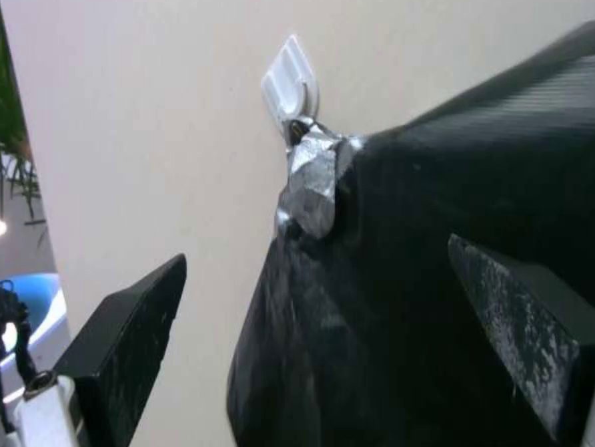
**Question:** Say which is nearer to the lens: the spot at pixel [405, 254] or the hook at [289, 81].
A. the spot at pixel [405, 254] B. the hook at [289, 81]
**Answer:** A. the spot at pixel [405, 254]

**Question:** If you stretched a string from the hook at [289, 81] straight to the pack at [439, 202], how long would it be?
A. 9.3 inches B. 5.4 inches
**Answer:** B. 5.4 inches

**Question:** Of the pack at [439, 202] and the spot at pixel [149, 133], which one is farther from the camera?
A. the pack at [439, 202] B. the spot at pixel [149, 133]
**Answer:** B. the spot at pixel [149, 133]

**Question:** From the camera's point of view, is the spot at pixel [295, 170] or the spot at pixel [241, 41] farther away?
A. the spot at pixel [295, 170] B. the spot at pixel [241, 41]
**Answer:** B. the spot at pixel [241, 41]

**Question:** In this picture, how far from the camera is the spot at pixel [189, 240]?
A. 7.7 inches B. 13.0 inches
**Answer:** B. 13.0 inches

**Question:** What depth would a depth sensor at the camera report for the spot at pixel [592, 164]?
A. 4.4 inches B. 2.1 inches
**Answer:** A. 4.4 inches

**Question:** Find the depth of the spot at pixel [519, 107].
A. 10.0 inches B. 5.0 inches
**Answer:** B. 5.0 inches

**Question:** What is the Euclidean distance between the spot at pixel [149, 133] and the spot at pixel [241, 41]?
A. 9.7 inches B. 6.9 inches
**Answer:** B. 6.9 inches

